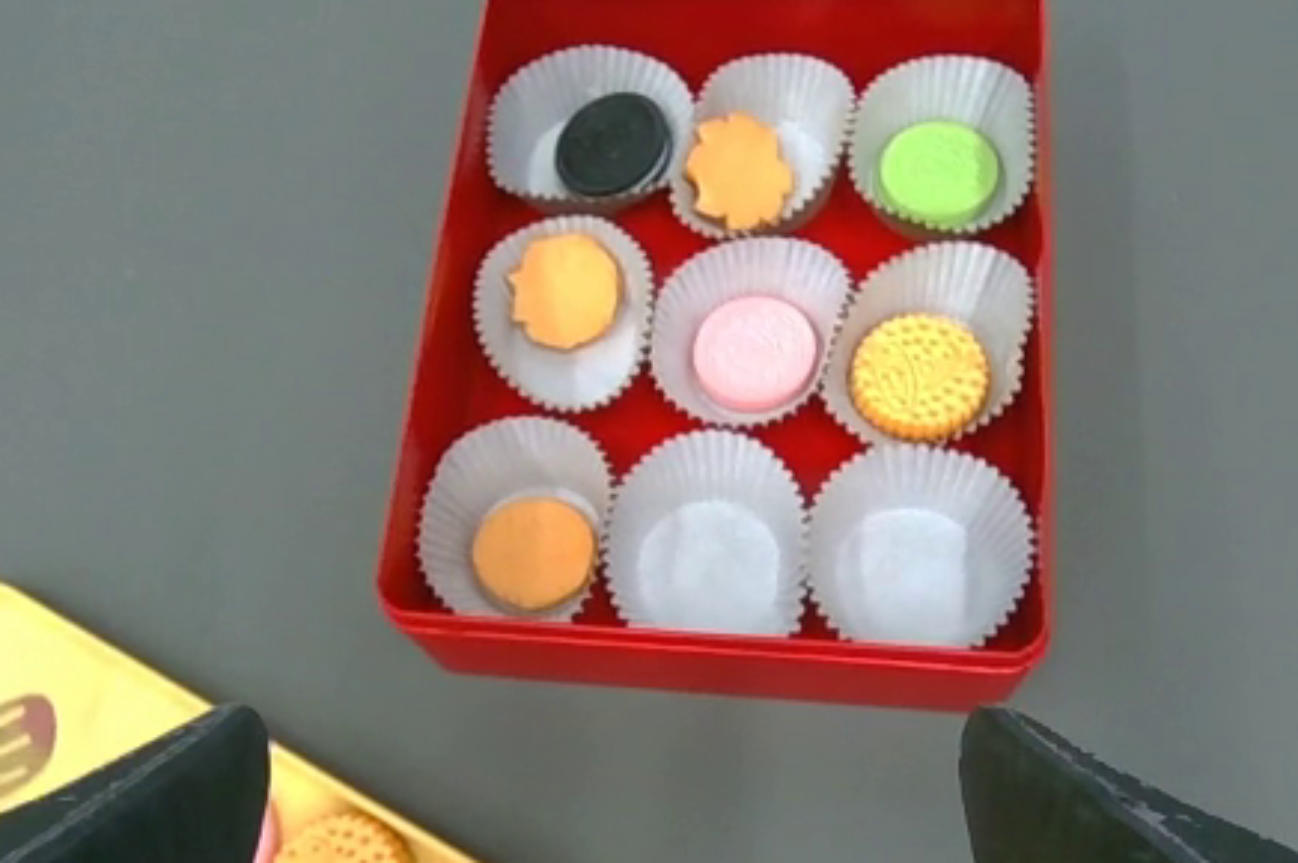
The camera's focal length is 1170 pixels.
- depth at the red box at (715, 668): 356 mm
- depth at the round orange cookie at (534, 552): 401 mm
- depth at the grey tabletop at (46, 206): 495 mm
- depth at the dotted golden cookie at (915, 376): 401 mm
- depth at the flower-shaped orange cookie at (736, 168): 433 mm
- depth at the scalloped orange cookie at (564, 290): 426 mm
